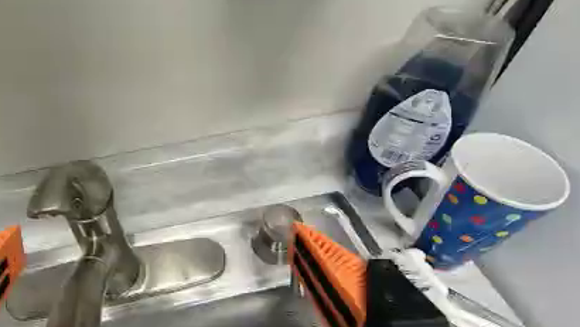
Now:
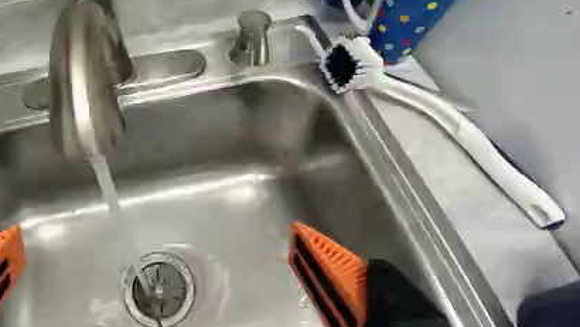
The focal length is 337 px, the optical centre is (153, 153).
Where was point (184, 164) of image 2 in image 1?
out of view
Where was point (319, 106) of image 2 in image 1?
hidden
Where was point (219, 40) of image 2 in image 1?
[240, 223]
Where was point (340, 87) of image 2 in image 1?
hidden
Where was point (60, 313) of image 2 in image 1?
out of view
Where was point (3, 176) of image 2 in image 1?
out of view
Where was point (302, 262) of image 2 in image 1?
on the gripper
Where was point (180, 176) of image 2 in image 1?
out of view
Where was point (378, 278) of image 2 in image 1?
on the gripper
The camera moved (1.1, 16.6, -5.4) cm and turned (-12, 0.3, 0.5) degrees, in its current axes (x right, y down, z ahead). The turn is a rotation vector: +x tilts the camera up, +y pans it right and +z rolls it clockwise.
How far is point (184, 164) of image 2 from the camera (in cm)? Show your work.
In image 1: out of view, so can't triangulate
Depth by eye: about 57.9 cm
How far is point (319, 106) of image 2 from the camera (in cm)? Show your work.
In image 1: hidden, so can't triangulate
Depth by eye: about 44.5 cm
